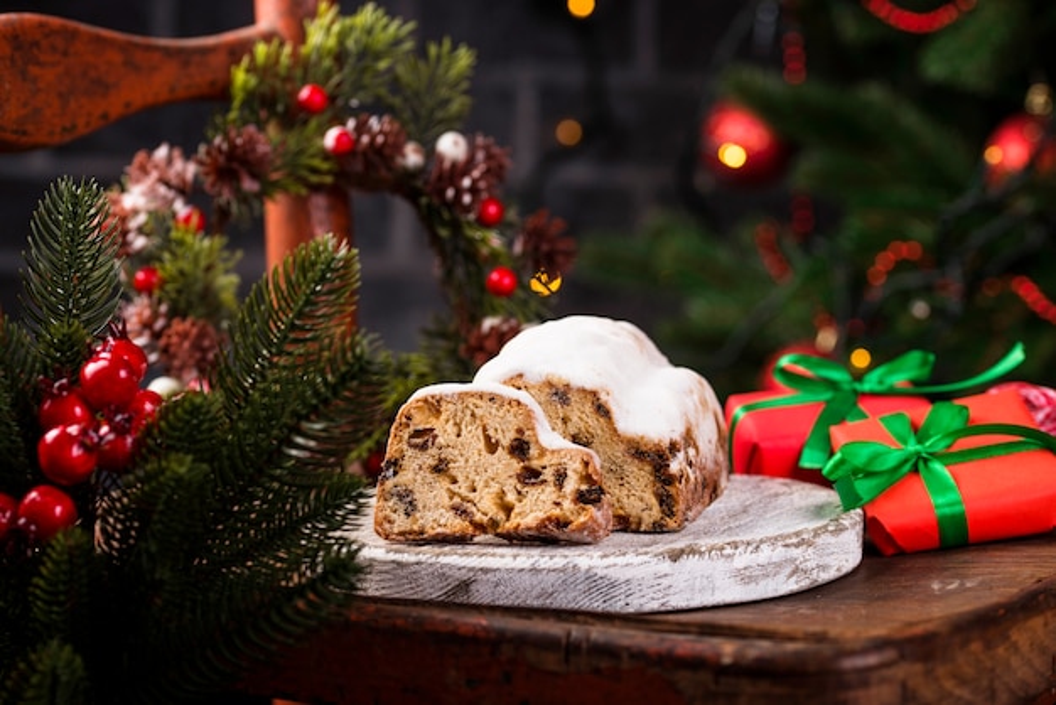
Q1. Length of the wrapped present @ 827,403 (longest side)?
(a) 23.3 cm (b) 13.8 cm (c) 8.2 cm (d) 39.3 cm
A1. b

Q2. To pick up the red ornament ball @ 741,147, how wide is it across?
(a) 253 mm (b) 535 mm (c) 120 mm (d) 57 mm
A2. d

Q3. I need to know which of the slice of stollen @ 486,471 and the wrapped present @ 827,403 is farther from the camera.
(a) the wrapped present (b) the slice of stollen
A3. a

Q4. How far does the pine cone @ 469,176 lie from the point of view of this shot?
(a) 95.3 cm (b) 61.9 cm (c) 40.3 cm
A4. a

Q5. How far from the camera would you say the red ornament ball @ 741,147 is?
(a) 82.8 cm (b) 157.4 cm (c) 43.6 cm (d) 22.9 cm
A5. b

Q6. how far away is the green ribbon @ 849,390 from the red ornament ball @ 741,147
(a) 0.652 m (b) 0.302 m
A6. a

